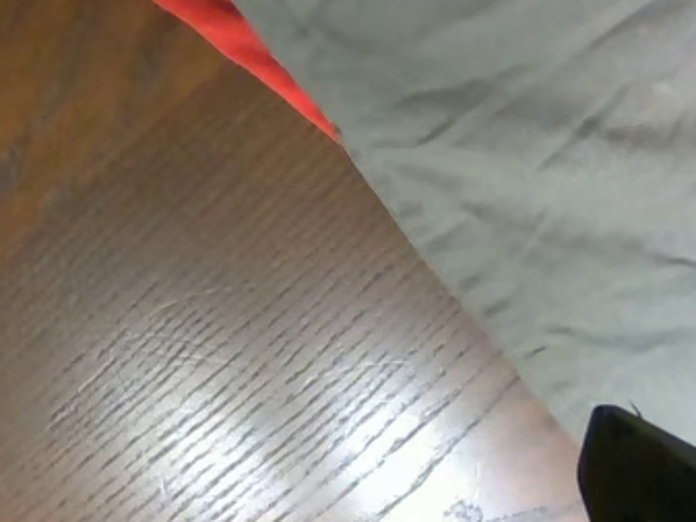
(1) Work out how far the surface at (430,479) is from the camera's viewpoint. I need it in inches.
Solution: The surface at (430,479) sits about 10.2 in away.
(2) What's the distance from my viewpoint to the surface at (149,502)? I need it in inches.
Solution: About 9.3 in.
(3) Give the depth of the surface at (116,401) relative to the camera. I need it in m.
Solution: Looks like 0.223 m.
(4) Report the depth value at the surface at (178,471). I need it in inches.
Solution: It's 9.3 in away.
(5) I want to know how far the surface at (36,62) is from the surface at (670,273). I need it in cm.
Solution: About 21.4 cm apart.
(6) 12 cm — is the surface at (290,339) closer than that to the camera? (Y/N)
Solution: N
